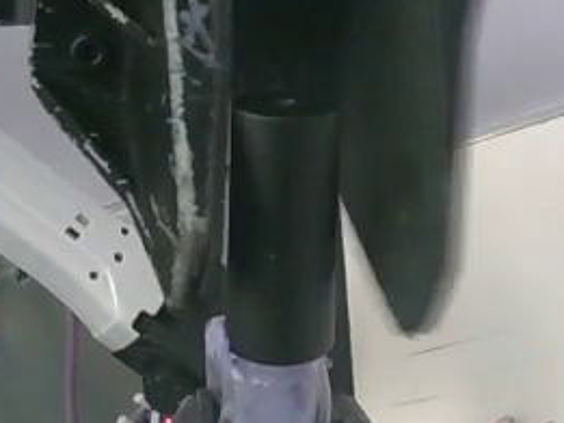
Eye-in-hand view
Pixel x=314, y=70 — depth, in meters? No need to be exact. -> 0.11m
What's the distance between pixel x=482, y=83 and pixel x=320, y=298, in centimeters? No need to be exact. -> 72cm
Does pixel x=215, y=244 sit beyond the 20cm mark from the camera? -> no
